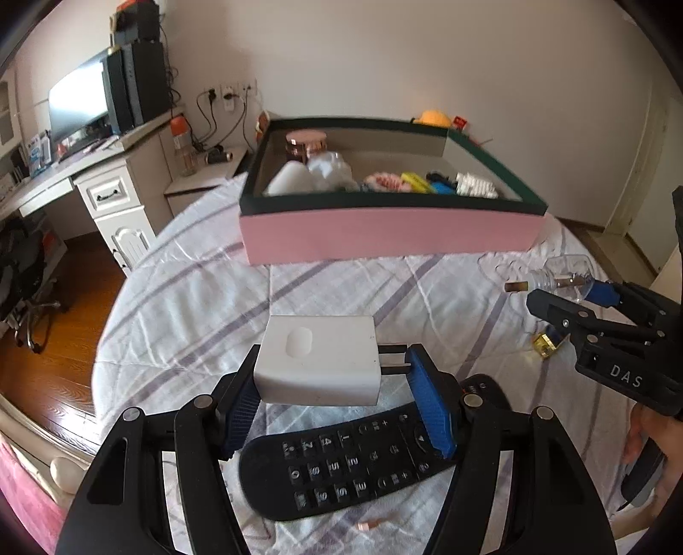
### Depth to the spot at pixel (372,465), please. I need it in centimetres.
It's roughly 9.6 cm from the lens.

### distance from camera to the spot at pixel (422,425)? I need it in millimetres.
Looks like 110 mm.

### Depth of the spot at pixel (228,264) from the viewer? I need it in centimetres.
19.3 cm from the camera.

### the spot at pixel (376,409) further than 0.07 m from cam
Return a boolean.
True

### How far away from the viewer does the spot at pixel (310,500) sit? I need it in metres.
Roughly 0.082 m.

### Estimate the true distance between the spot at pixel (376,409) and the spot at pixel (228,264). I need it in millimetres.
roughly 148 mm

